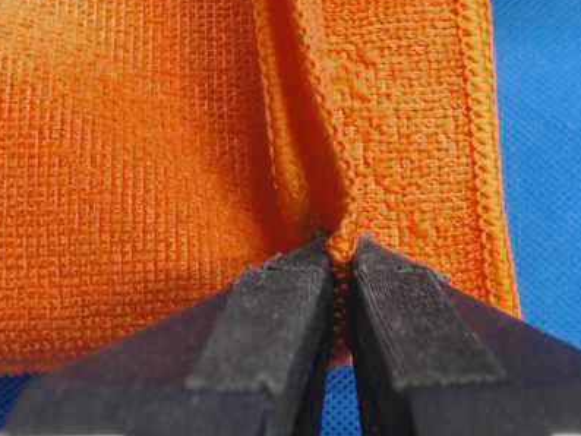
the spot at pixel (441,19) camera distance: 187mm.
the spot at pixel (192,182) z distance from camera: 181mm.
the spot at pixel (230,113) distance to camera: 185mm.
